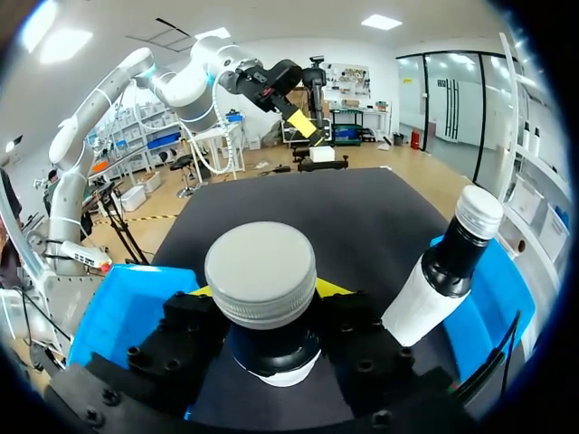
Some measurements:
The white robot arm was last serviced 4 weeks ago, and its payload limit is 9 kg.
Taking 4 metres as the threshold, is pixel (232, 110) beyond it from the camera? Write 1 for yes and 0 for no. 0
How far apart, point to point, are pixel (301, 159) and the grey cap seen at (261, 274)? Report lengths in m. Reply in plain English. The distance is about 2.7 metres.
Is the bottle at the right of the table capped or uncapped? Capped
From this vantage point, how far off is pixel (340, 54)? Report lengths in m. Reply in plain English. Depth: 3.0 metres.
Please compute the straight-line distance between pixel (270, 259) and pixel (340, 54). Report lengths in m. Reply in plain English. Around 4.7 metres, point to point.
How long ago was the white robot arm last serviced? 4 weeks ago
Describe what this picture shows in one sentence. A gripper holds a dark bottle above a black table with another bottle and blue bins, while a white robot arm reaches over from the left in a lab-like room.
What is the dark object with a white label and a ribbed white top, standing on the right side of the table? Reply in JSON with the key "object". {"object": "bottle"}
